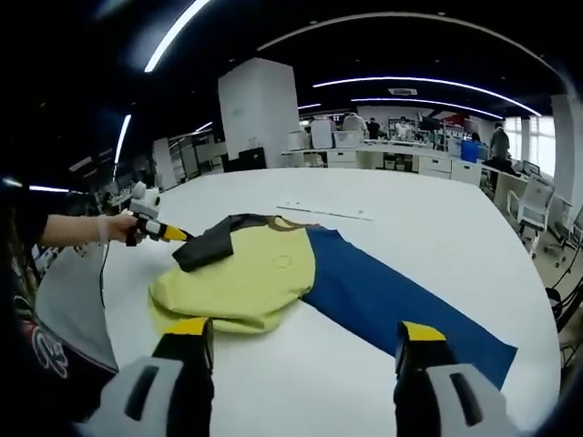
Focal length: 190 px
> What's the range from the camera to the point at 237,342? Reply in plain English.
The distance between the lens and the point at 237,342 is 0.195 meters.
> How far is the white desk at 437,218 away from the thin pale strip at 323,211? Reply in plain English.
The segment joining the white desk at 437,218 and the thin pale strip at 323,211 has a length of 0.304 meters.
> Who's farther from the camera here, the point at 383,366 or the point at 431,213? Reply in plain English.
In terms of distance to the camera, between the point at 383,366 and the point at 431,213 the larger belongs to the point at 431,213.
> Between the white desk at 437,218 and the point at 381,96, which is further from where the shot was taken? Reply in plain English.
Comparing the point at 381,96 with the white desk at 437,218, the object at greater depth is the point at 381,96.
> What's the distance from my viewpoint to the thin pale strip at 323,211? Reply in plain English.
The camera depth at the thin pale strip at 323,211 is 0.503 meters.
